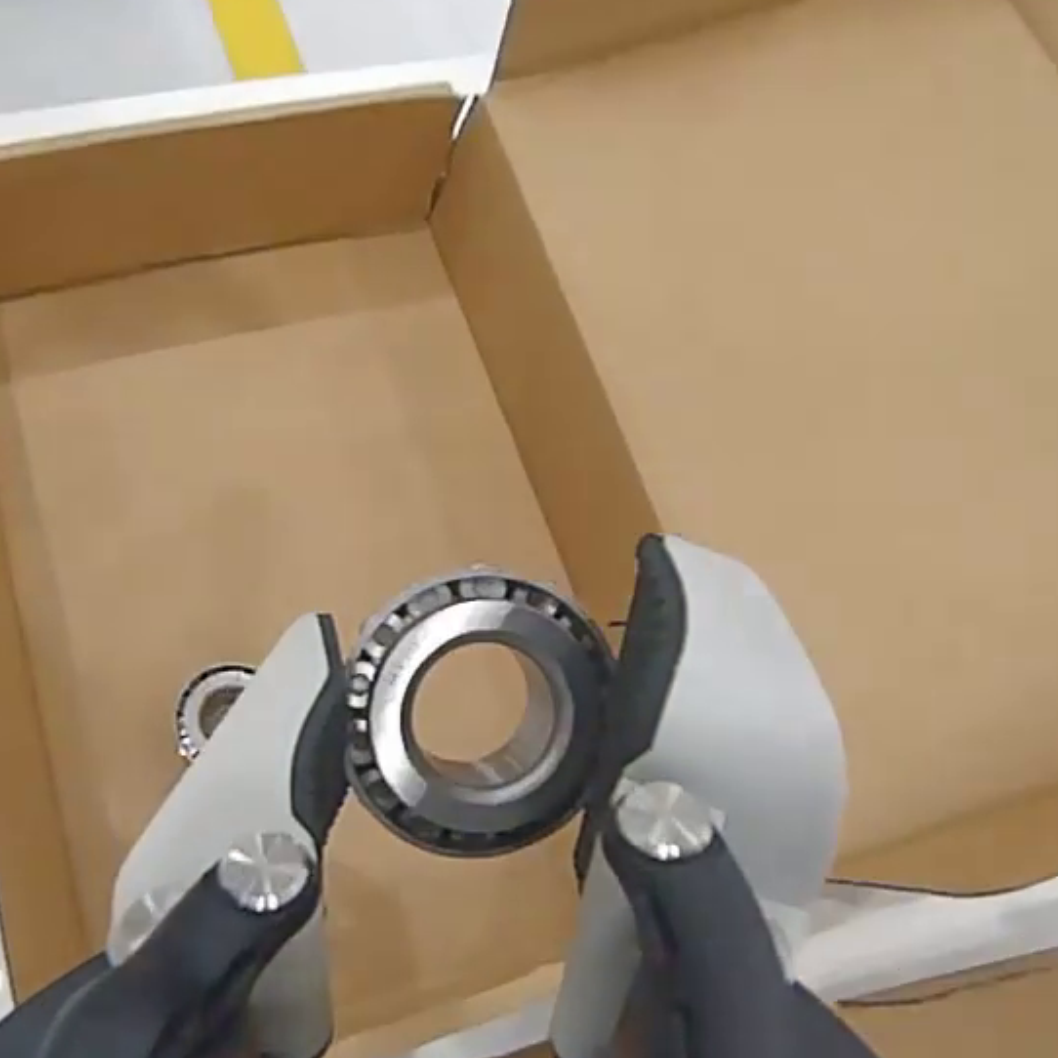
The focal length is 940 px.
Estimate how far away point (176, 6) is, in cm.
124.1
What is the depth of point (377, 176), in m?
0.371
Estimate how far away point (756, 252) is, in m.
0.318
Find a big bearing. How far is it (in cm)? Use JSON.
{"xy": [481, 816], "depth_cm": 11.9}
